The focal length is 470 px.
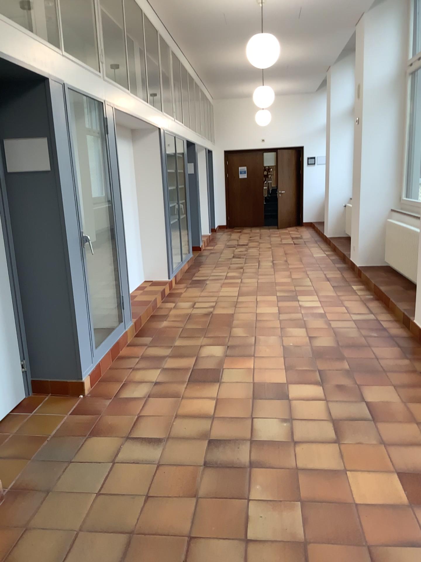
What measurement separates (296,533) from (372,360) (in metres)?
2.03

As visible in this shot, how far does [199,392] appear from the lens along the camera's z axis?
3.32m

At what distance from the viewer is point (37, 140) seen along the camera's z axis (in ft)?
9.95

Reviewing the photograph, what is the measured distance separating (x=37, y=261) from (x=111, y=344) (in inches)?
47.0

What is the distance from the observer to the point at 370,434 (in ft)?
8.84

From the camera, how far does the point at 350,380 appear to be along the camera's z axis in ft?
11.2

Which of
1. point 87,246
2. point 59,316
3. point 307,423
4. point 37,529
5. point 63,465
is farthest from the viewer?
point 87,246

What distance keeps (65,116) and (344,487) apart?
2927 millimetres

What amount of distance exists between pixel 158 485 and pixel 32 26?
3.65 meters

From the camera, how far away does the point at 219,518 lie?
6.91ft

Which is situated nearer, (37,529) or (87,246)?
(37,529)

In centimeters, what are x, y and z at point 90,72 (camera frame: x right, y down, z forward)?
(-94, -158, 365)

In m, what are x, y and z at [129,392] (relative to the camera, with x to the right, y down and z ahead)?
(-0.58, 0.85, 3.36)

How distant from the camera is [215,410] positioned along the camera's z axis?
3.06 m

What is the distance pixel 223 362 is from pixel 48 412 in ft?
4.65

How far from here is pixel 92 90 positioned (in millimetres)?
3652

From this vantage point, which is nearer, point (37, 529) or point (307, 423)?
point (37, 529)

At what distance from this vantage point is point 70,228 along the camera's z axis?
3174 mm

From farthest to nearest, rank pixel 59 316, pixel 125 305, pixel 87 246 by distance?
1. pixel 125 305
2. pixel 87 246
3. pixel 59 316

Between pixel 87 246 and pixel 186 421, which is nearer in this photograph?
pixel 186 421

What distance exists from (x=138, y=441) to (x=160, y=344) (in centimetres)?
161

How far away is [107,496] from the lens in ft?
7.47

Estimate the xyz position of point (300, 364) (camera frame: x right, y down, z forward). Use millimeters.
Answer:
(727, 716, 3729)
